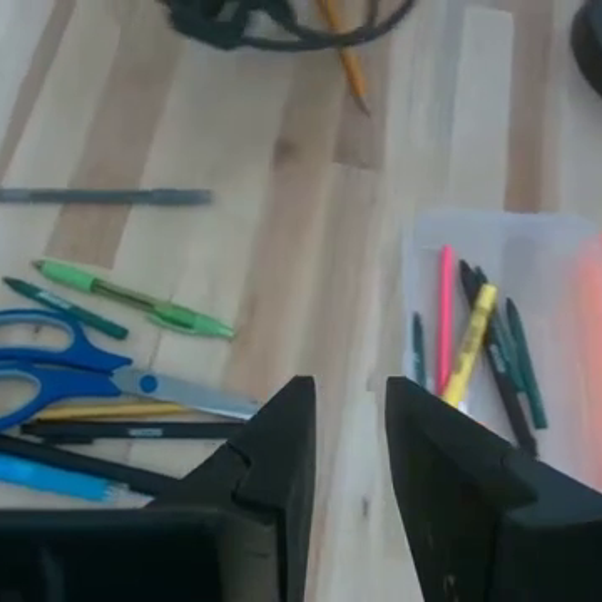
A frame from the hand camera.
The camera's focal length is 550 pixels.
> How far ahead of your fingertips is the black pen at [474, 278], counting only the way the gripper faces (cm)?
Looks like 25.9 centimeters.
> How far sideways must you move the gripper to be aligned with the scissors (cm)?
14.2 centimeters to the left.
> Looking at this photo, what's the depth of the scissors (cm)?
About 33.1 centimeters from the camera.
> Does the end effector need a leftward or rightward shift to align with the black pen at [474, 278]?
For the black pen at [474, 278], it's right.
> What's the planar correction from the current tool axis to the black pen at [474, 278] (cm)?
It's 10.9 centimeters to the right and 5.8 centimeters down.
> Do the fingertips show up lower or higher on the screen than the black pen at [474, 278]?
In the frame, the fingertips appear lower than the black pen at [474, 278].
